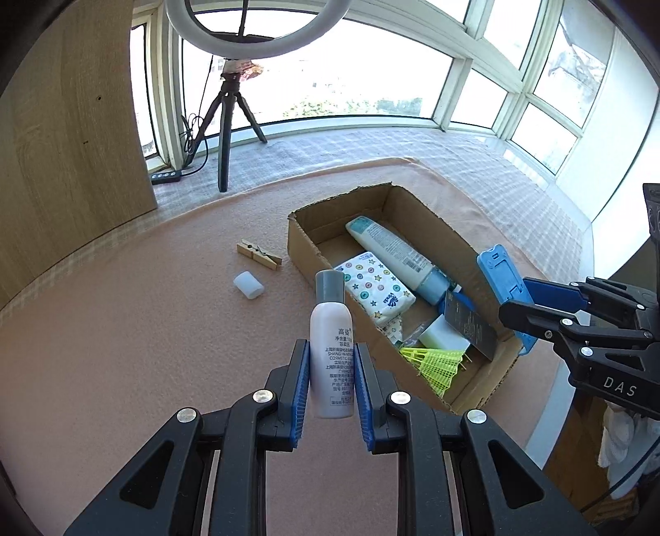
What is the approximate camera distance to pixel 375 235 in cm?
29.3

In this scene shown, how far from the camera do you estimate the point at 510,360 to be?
19.9 cm

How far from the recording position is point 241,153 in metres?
0.439

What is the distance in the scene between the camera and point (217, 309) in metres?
0.247

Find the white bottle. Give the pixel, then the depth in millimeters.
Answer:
[332, 342], 110 millimeters

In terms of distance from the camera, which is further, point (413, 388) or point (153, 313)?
point (153, 313)

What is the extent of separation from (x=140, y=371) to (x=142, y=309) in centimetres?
7.3

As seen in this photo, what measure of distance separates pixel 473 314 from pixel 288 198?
0.302 m

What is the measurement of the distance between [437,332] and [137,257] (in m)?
0.373

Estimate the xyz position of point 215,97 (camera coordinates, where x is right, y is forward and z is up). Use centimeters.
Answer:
(-20.7, 32.9, 32.9)

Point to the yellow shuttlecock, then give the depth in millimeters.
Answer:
(437, 363), 190 millimeters

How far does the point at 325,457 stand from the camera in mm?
182

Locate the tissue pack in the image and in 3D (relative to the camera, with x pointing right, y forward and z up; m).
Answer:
[377, 290], at (0.044, 0.241, -0.009)

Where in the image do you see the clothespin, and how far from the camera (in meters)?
(259,255), 0.281 meters

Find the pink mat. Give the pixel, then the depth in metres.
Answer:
(123, 330), 0.208 metres

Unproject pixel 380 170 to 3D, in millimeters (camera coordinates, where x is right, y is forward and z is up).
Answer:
(95, 462, 220)

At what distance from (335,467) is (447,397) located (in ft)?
0.434

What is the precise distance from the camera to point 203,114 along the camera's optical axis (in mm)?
324

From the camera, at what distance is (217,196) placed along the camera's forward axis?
0.352 meters

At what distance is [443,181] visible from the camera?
0.485 m

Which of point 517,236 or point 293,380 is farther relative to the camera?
point 517,236

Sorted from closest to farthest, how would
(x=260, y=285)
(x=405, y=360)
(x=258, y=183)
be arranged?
(x=405, y=360)
(x=260, y=285)
(x=258, y=183)
